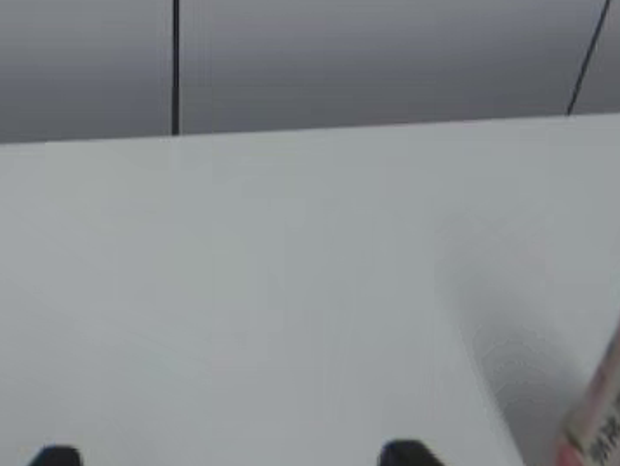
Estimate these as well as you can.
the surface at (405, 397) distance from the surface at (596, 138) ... 29.1 centimetres
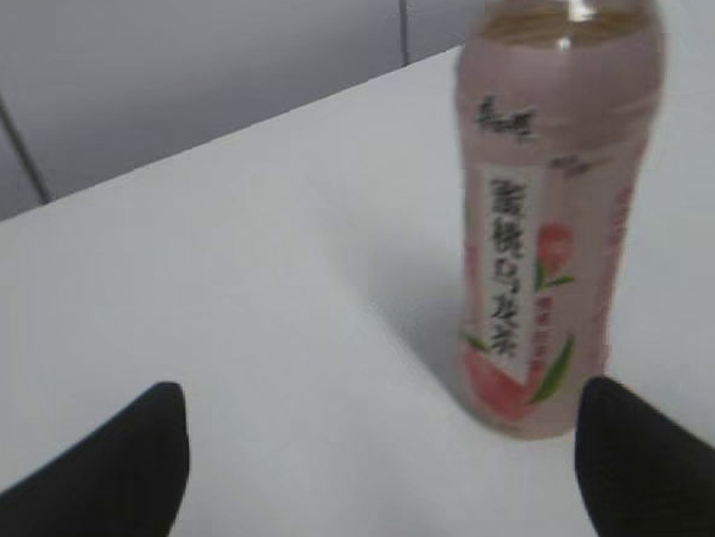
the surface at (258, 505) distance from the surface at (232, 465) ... 2.0 centimetres
